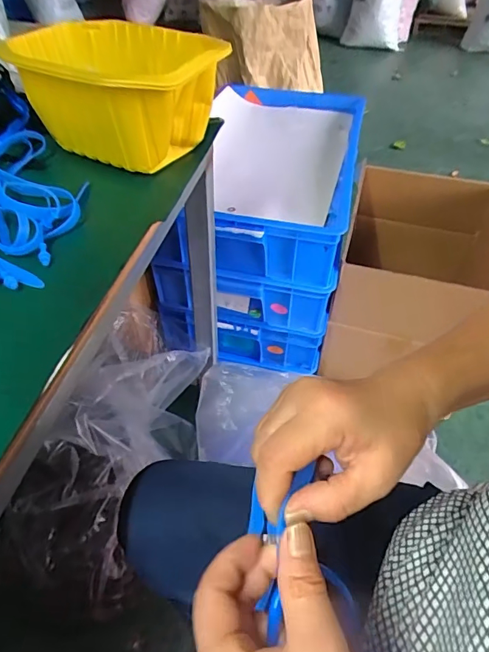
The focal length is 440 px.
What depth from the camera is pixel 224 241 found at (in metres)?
0.832

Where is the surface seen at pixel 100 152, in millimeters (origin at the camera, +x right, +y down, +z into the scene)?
(-169, -204, 518)

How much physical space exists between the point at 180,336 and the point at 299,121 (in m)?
0.658

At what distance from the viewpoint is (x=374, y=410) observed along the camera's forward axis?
9.18 inches

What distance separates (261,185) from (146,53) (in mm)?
734

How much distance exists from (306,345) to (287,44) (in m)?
1.045

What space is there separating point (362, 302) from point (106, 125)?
25.92 inches

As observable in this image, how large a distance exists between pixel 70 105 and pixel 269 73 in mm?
1162

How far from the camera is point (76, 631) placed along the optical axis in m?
0.797

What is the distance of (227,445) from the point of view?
71.3cm

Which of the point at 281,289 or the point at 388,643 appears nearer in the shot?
the point at 388,643

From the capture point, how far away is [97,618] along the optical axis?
78.5 cm

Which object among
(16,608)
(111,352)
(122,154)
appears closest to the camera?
(122,154)

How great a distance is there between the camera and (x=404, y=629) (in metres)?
0.277

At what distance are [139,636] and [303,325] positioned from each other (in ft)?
2.223

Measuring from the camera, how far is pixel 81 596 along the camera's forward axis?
792 mm

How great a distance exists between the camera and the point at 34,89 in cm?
48.6

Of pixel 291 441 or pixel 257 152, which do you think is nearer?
pixel 291 441

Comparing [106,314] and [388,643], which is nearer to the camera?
[388,643]

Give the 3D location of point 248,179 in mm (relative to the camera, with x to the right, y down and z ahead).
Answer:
(11, -415, 1245)

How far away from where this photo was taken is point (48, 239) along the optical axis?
44.8 cm

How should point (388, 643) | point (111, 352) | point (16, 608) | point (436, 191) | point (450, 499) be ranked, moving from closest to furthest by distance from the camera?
point (388, 643), point (450, 499), point (16, 608), point (111, 352), point (436, 191)

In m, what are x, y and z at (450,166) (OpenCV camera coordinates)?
(1.064, -0.821, 2.262)
